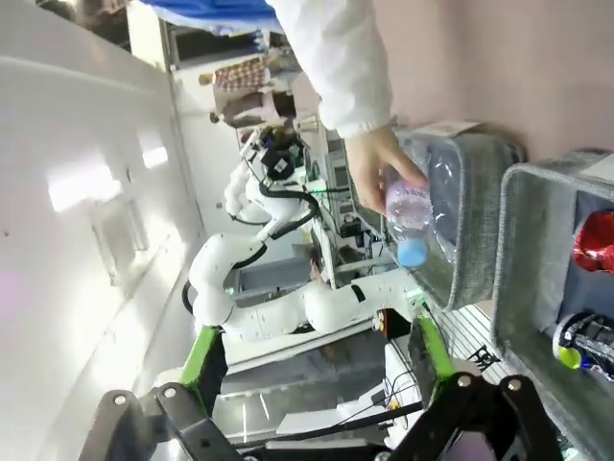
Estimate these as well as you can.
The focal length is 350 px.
Can you tell how far the dark can at (589, 336) is from the camera? Roughly is fine. Spell it out.
=> Twenty-four centimetres
the red can at (597, 241) further from lens than the basket at (536, 241)
Yes or no?
=> No
the depth at the point at (215, 204)? Roughly is fine. Spell it out.
=> Five hundred forty centimetres
Depth of the point at (165, 260) minus depth of the point at (396, 400)? Roughly is fine. Spell it out.
=> Two hundred forty-five centimetres
